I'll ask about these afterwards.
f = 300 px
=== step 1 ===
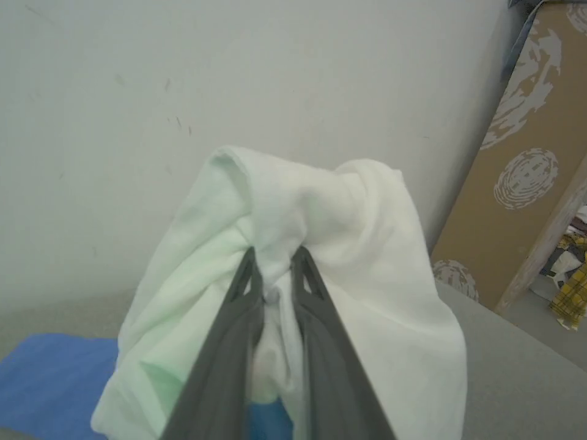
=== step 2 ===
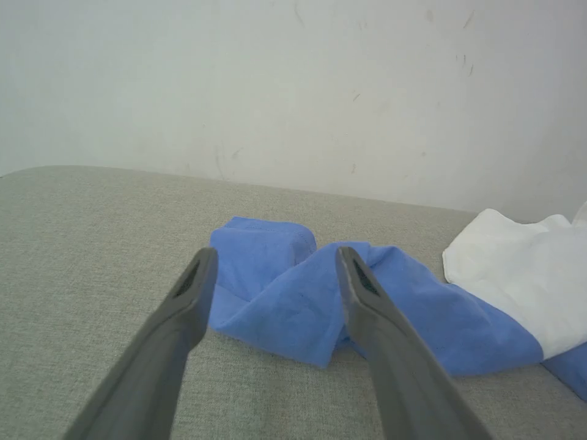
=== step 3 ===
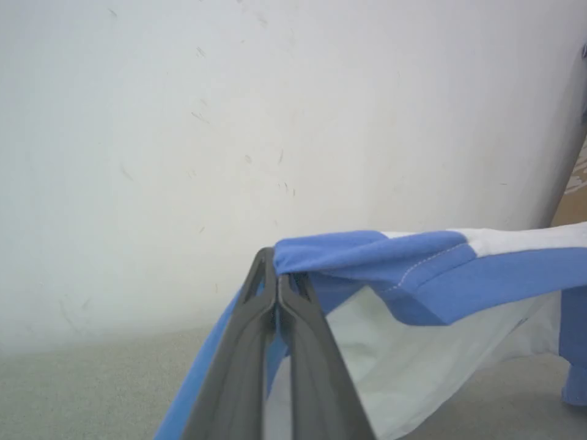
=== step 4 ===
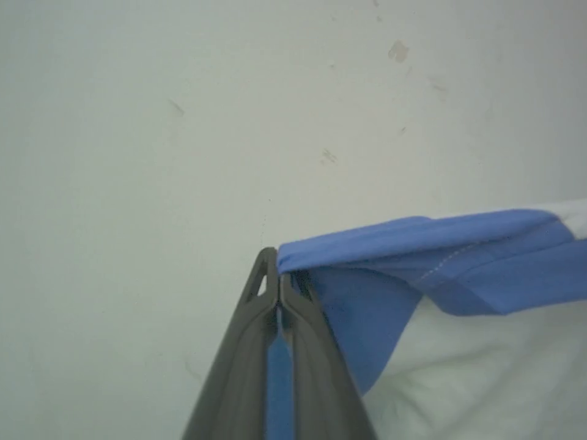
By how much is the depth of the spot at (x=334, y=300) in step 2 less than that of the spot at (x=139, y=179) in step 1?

28.2cm.

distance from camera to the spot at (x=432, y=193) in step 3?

71.1cm.

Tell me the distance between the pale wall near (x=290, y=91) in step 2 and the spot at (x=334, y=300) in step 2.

43.0cm.

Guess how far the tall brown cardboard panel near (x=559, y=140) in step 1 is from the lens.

78.7cm.

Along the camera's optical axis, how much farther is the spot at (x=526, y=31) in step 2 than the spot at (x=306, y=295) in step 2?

28.3cm.

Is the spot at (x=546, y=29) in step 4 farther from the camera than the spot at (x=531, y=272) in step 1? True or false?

False.

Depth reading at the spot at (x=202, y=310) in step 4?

29.7cm.

